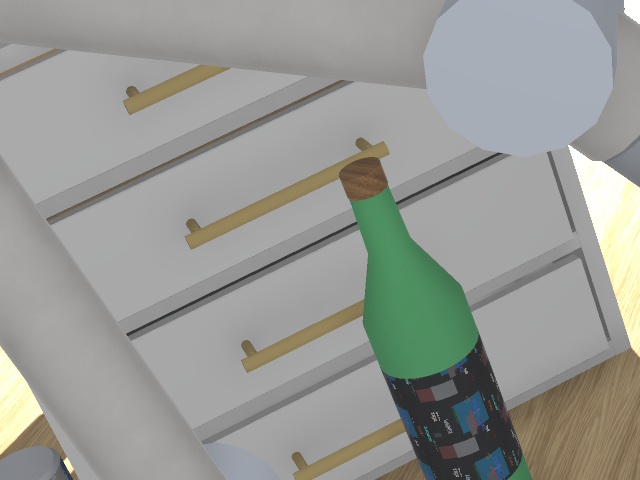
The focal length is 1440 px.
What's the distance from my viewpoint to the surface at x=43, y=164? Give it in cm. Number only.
100.4
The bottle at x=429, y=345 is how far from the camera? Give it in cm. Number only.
100.0
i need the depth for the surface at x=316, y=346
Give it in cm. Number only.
111.7
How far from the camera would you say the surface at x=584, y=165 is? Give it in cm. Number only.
154.8
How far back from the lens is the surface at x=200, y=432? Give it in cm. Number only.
112.4
